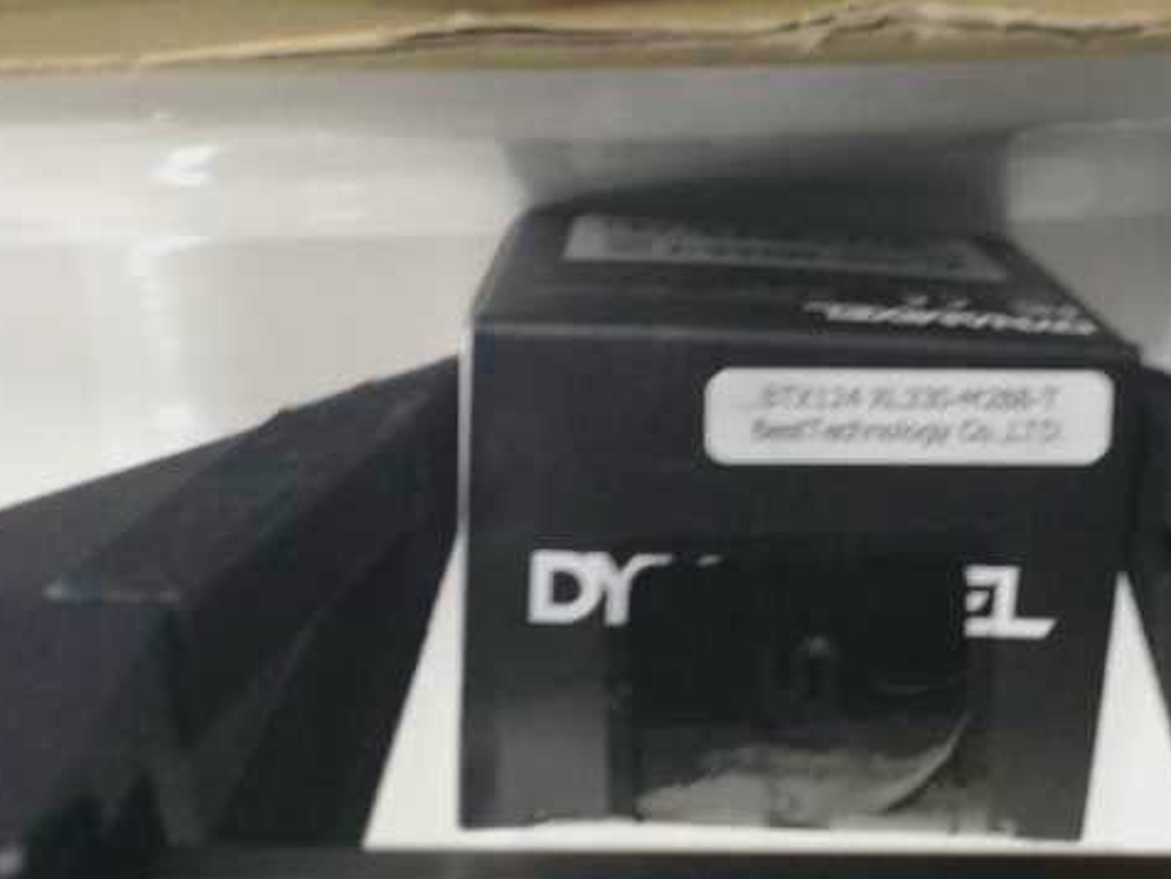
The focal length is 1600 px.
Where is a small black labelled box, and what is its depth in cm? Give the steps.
Location: (800, 481)
Opposite edges: (468, 518), (1122, 532)
Apparent span = √((1122 − 468)² + (532 − 518)²) = 654 px
Physical span ≈ 5.7 cm
Distance = focal length × physical span / apparent span = 1600 × 5.7 / 654 = 13.9 cm
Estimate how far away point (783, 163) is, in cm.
17.0
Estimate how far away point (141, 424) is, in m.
0.189
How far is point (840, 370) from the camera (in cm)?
13.4
